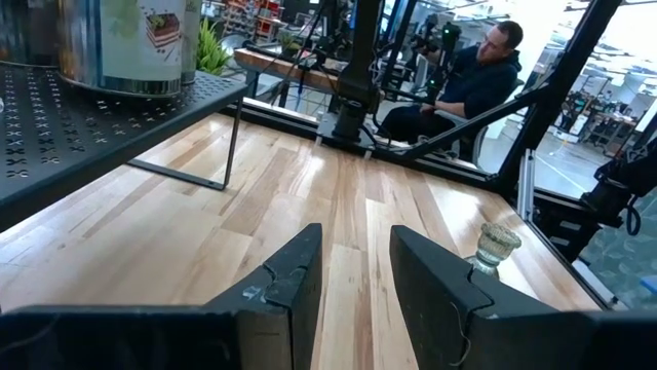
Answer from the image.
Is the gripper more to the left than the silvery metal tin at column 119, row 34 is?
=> no
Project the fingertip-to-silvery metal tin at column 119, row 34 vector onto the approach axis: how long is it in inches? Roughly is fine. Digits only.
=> 6
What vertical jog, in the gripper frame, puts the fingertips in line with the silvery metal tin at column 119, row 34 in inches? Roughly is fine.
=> up 3
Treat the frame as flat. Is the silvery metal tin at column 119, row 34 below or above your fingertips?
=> above
